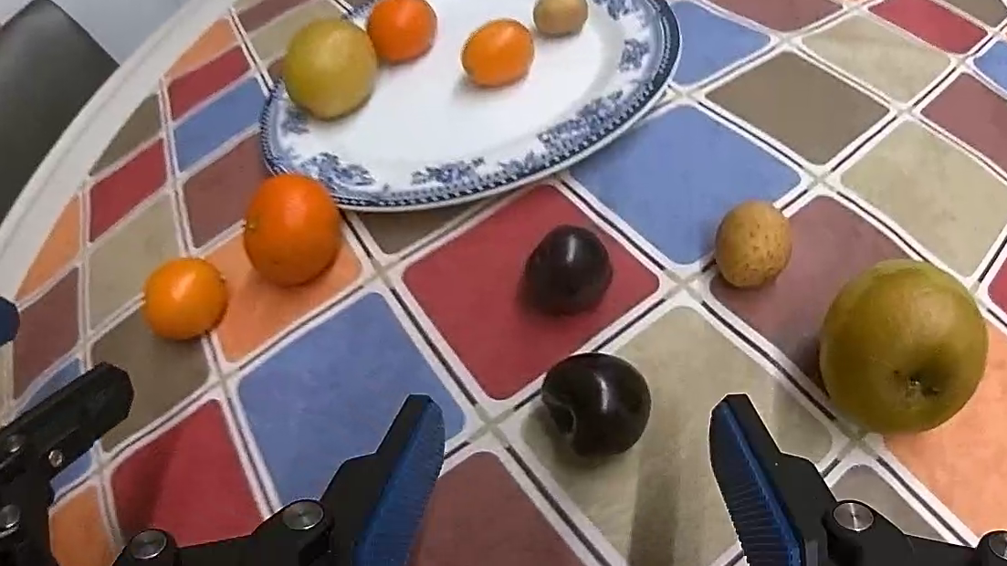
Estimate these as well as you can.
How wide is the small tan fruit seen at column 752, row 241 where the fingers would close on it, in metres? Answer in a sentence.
To grasp the small tan fruit seen at column 752, row 241, the gripper must open about 0.024 m.

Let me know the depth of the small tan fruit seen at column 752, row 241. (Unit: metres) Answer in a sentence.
The depth at the small tan fruit seen at column 752, row 241 is 0.167 m.

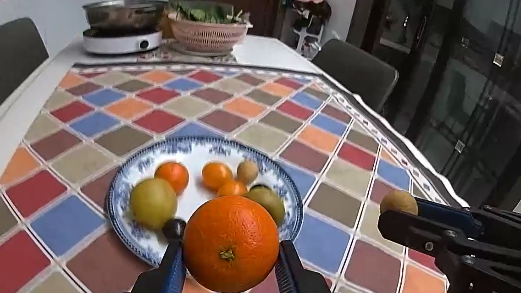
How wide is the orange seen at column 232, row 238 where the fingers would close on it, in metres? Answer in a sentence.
To grasp the orange seen at column 232, row 238, the gripper must open about 0.038 m.

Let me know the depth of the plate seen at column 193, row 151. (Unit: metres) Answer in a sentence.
The depth at the plate seen at column 193, row 151 is 0.378 m.

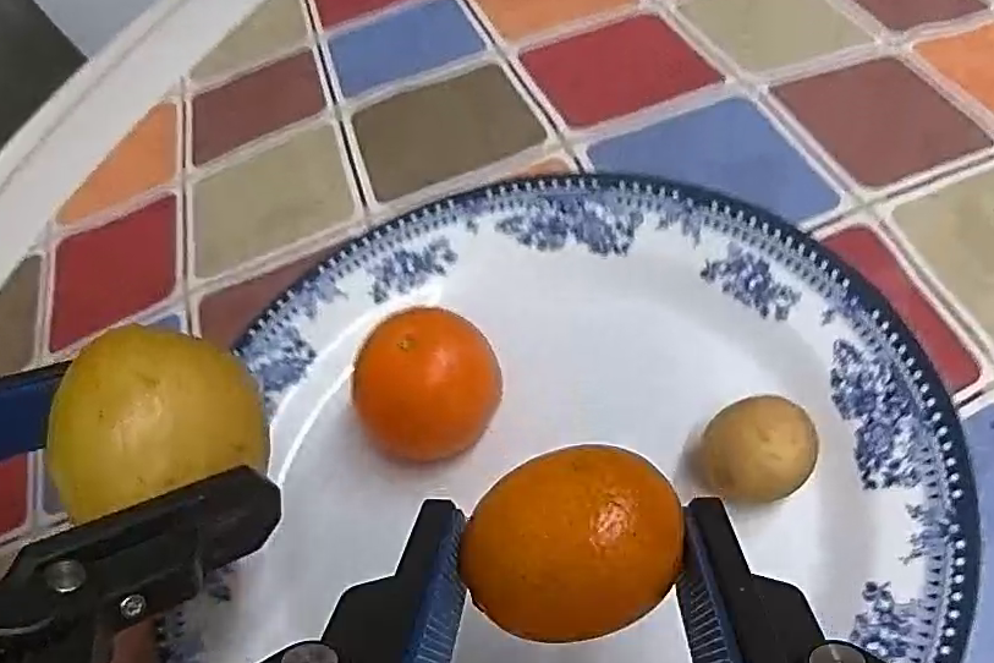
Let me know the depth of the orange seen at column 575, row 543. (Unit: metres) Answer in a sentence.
The depth at the orange seen at column 575, row 543 is 0.101 m.

